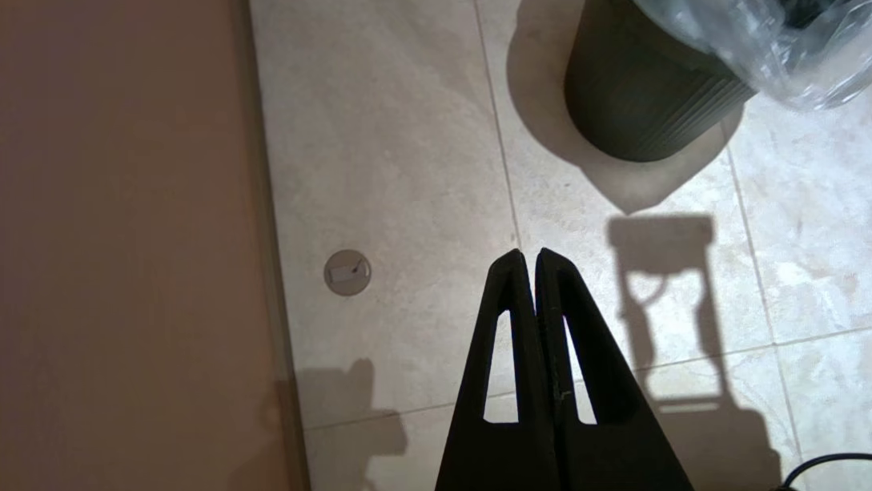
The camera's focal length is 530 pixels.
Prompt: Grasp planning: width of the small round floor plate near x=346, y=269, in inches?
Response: 2.2 in

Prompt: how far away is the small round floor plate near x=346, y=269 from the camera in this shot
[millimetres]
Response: 663 mm

